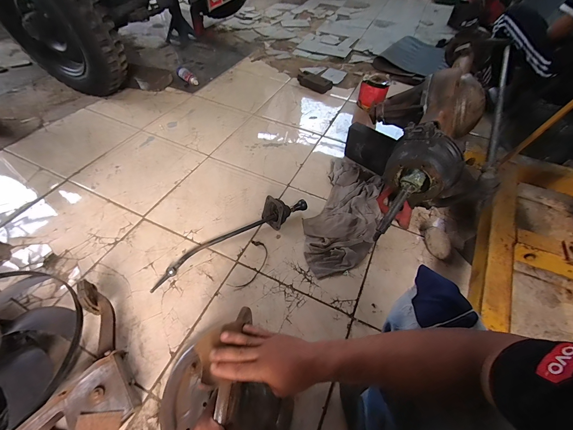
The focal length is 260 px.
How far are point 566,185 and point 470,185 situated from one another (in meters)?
0.255

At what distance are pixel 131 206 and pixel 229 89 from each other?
0.896 meters

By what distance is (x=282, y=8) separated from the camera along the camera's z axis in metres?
2.310

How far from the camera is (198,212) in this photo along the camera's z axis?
0.984 metres

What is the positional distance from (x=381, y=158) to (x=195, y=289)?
2.880 feet

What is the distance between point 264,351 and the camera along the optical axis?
0.403 m

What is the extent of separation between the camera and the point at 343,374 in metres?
0.363

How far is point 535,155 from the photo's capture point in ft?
3.237

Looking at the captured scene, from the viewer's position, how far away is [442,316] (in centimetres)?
38.3

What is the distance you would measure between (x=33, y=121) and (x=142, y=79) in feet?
1.728

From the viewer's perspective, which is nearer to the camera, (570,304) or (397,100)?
(570,304)

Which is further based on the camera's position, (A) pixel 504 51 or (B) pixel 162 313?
(A) pixel 504 51

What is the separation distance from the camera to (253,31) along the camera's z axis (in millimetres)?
1934

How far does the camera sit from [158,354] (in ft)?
2.276

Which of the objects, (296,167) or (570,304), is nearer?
(570,304)

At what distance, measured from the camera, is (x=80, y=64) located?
1266mm

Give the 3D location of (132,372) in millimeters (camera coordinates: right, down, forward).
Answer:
(-389, 397, 665)

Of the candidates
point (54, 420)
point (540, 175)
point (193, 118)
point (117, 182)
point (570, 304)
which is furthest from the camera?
point (193, 118)

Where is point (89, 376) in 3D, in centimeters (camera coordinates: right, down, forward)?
(-44.3, 36.4, 59.4)

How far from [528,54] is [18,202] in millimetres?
2004

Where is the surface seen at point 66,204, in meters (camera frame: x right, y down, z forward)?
(-0.803, -0.037, 0.964)

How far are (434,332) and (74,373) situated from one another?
32.61 inches

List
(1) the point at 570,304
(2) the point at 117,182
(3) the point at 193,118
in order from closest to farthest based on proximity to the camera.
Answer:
(1) the point at 570,304 < (2) the point at 117,182 < (3) the point at 193,118
